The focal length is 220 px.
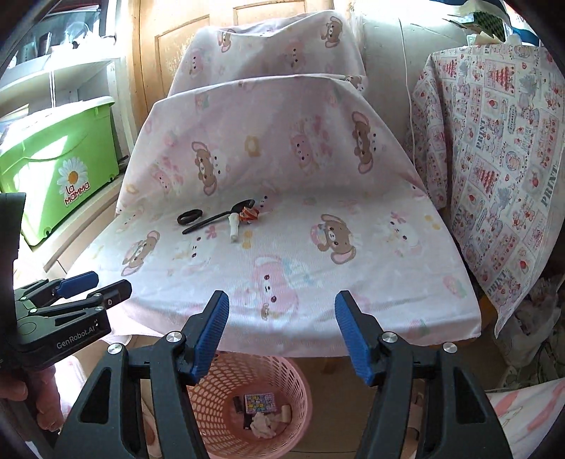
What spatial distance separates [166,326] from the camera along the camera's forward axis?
18.9 cm

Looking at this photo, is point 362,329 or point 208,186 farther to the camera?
point 208,186

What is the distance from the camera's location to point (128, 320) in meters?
0.212

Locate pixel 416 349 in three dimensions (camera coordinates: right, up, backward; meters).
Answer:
(0.053, -0.044, -0.066)

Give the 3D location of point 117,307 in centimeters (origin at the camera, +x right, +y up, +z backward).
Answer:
(-20.6, -8.7, -20.4)

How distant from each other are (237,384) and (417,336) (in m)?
0.472

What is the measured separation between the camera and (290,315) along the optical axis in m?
0.179

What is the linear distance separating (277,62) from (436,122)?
37.1cm

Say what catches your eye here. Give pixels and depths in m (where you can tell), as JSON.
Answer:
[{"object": "crumpled tissue", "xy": [263, 425]}, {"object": "black ring", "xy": [190, 216]}, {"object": "pink basket", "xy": [226, 395], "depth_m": 0.428}, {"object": "orange wrapper", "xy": [249, 214], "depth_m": 0.291}, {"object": "green bin", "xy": [64, 166]}, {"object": "small colourful box", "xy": [260, 403], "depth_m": 0.411}]

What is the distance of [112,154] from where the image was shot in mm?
494

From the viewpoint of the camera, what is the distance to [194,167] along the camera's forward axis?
348mm

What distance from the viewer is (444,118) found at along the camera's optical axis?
1.055 ft

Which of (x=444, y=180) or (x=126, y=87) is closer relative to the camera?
(x=444, y=180)

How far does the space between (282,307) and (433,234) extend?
0.752 feet

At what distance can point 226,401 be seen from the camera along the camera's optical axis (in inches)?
16.68

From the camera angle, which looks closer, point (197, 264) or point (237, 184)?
point (197, 264)

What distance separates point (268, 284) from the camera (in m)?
0.210

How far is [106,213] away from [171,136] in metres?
0.360
